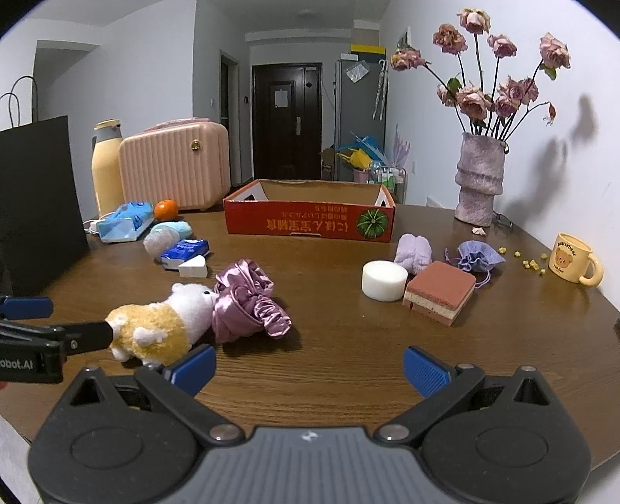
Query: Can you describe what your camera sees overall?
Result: I see a dark wooden table in a room with white walls, with a gripper in the foreground. On the table are a plush toy, a shiny purple bundle of fabric, a shallow red box, a layered brown block and various other small items. A vase of dried-looking pink flowers and a yellow mug stand on the right, and a pink case is at the back left.
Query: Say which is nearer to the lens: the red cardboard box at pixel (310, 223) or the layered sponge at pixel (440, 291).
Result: The layered sponge.
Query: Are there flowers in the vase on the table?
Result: Yes, pinkish ones.
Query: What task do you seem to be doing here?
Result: Possibly picking up or sorting tabletop items.
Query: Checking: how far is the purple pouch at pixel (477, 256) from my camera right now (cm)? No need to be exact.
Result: 39 centimetres.
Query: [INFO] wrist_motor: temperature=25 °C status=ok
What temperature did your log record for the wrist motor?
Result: The log recorded a wrist motor temperature of 25 °C.
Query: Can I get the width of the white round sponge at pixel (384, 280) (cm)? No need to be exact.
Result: 6 centimetres.
